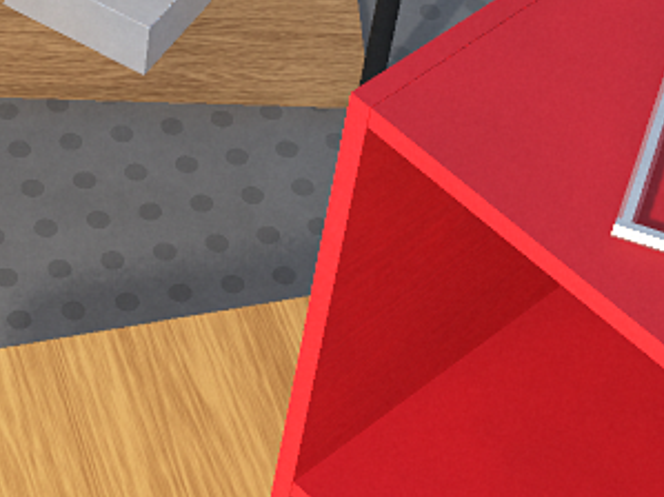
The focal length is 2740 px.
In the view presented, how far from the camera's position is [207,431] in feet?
3.485

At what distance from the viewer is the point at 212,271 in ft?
7.176

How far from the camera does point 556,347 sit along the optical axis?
2.906 ft

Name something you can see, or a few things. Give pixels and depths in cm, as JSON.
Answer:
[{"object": "hex key", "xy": [647, 165], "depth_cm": 70.5}]

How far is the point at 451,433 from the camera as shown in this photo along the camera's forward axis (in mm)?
857

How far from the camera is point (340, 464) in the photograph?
84.3 cm
